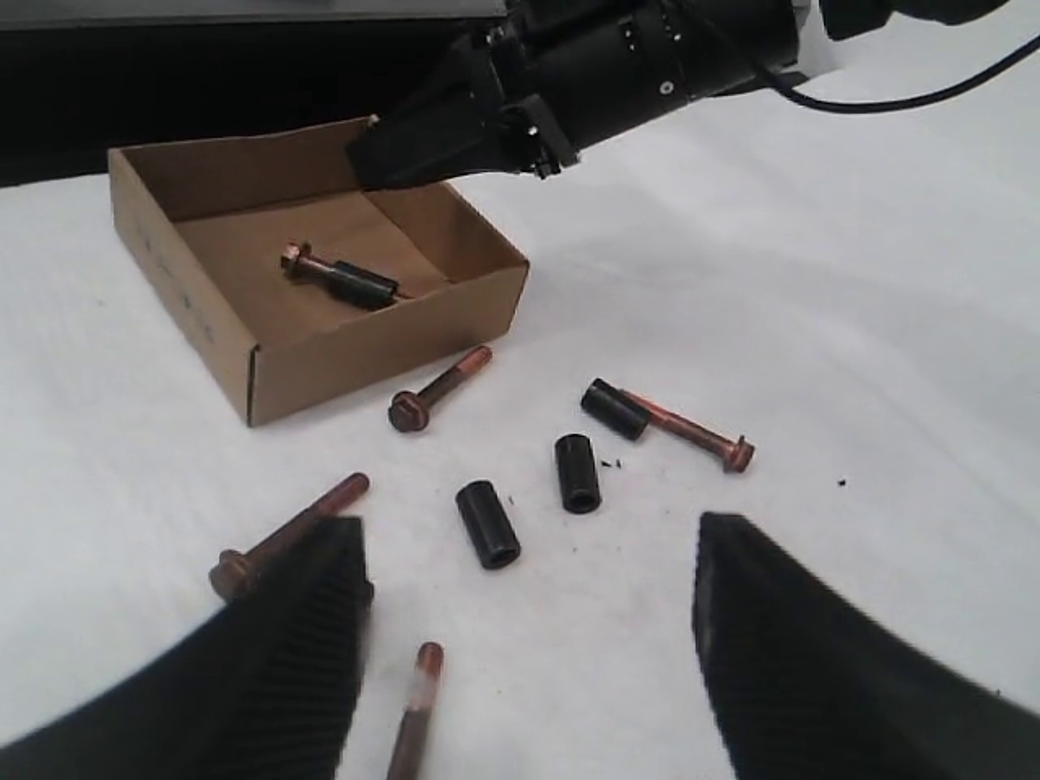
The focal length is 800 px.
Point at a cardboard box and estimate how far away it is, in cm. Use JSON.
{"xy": [212, 212], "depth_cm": 44.6}
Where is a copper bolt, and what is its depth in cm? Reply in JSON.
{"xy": [236, 572], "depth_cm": 28.8}
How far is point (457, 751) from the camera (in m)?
0.277
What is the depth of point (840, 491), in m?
0.415
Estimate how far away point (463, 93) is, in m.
0.331
